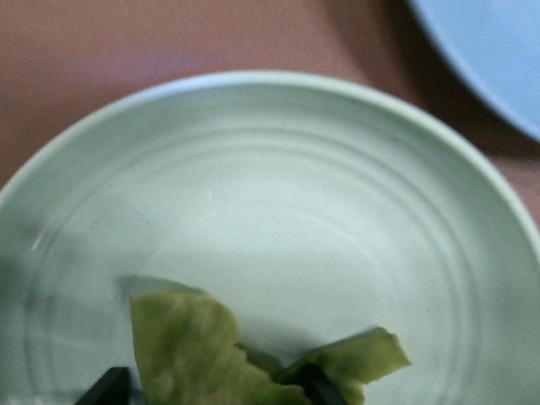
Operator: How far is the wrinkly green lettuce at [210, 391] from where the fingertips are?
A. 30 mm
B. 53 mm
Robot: A
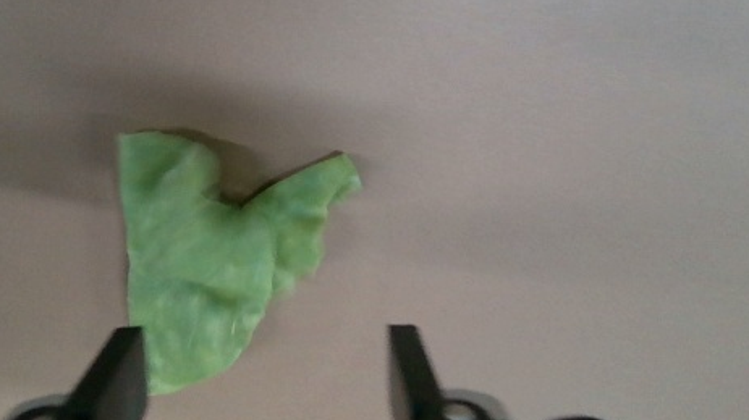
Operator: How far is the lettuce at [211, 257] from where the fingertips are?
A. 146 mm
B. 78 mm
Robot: B
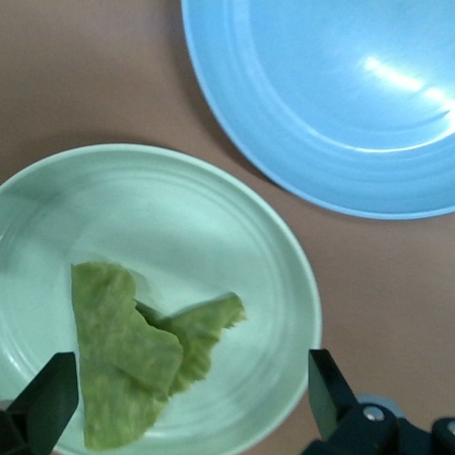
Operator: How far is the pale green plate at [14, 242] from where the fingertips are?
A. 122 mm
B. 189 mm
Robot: A
